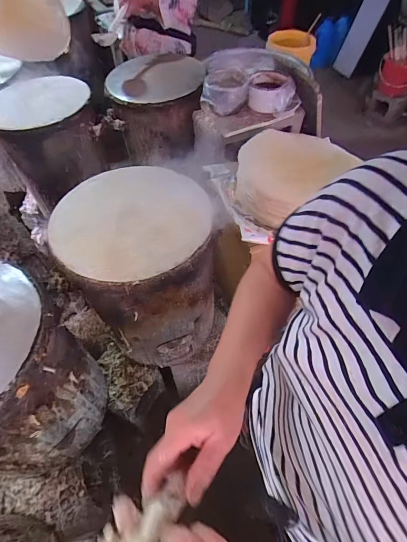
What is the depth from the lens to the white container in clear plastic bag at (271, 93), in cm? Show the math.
Opposite edges: (248, 93), (295, 93)
True size parallel to the image plane ~ 16.7 cm
Apparent size = 295 - 248 = 47 px
Focal length ~ 320 px
Depth = focal length * true size / apparent size = 320 * 16.7 / 47 = 113.7 cm
